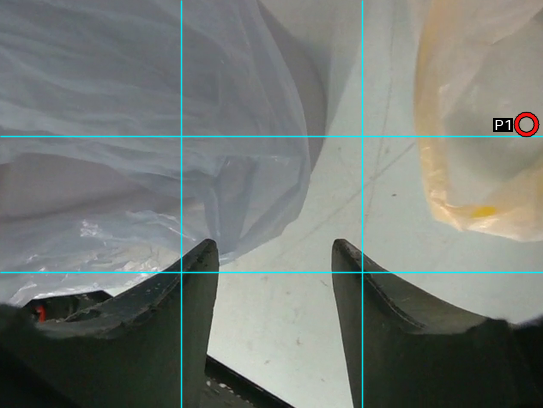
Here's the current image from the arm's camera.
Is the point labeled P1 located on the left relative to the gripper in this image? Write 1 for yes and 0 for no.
0

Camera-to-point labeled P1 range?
approx. 23.4 cm

